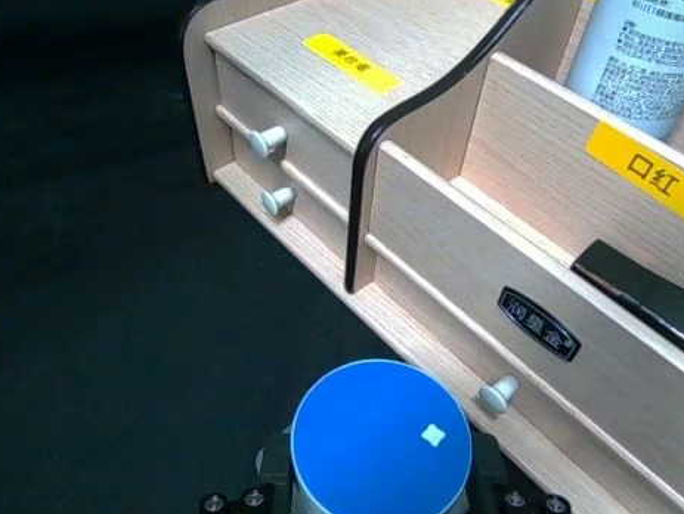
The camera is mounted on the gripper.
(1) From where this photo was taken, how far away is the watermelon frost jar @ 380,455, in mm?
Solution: about 167 mm
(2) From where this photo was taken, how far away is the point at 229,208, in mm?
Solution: about 306 mm
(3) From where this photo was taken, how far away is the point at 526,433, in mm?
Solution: about 224 mm
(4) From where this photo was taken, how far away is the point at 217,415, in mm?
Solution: about 232 mm
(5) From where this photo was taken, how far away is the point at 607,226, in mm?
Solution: about 213 mm
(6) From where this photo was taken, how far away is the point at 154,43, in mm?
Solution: about 410 mm
